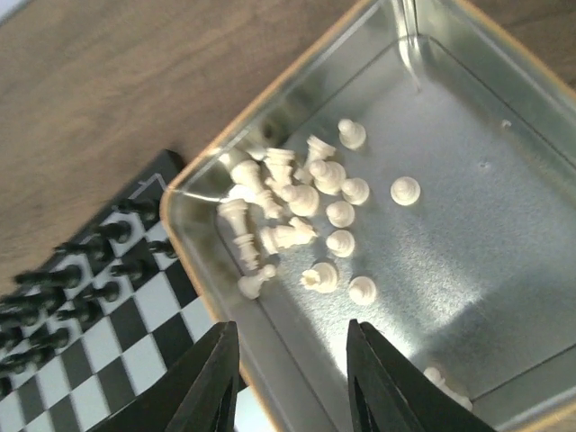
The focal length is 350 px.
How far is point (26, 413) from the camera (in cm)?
29.1
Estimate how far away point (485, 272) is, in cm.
17.8
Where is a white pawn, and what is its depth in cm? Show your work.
Position in the image: (248, 283)
Endpoints: (242, 294), (272, 264)
Size in pixels = √((272 - 242)² + (294 - 264)²) = 42 px
True size ≈ 2.6 cm
Depth = focal length × true size / size in pixels = 350 × 2.6 / 42 = 21.7 cm
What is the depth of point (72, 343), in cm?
27.7
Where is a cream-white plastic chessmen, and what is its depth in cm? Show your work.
Position in the image: (405, 189)
Endpoints: (391, 191), (420, 191)
Size in pixels = 420 - 391 = 29 px
True size ≈ 1.6 cm
Depth = focal length × true size / size in pixels = 350 × 1.6 / 29 = 19.3 cm
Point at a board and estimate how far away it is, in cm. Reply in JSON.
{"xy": [117, 355], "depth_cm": 25.7}
